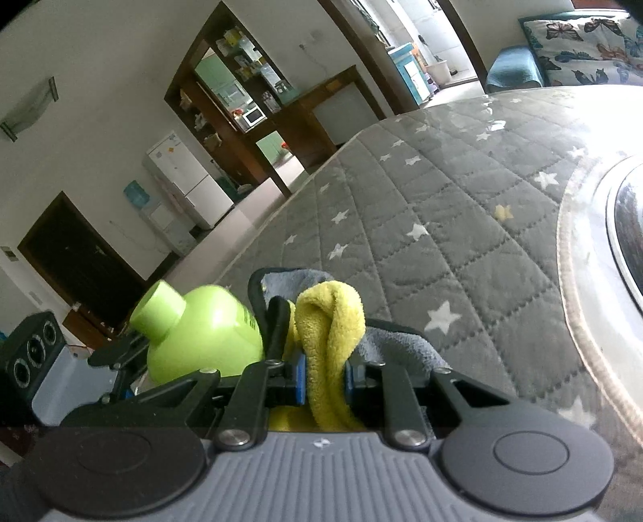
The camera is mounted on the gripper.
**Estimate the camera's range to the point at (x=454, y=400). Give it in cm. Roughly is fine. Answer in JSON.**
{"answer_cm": 7}

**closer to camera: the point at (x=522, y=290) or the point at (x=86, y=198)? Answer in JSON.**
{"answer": "point at (x=522, y=290)"}

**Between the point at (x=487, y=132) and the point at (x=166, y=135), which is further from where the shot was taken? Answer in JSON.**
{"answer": "point at (x=166, y=135)"}

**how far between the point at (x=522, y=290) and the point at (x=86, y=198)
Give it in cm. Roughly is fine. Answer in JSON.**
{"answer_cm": 432}

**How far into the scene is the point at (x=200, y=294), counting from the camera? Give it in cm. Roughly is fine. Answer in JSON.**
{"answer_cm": 15}

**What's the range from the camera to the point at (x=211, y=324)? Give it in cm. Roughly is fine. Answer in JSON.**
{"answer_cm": 14}

